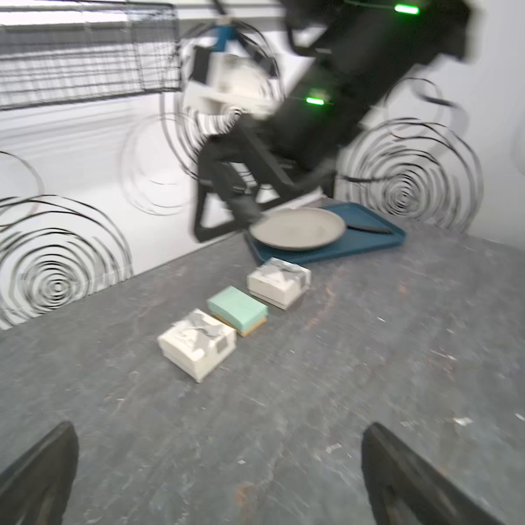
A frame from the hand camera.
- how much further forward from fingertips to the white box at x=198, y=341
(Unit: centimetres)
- About 23.2 centimetres
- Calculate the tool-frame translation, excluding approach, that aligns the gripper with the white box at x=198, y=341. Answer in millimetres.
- Left: 28 millimetres, down: 166 millimetres
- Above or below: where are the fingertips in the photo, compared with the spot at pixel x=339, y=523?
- Above
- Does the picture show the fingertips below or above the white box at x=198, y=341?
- Below
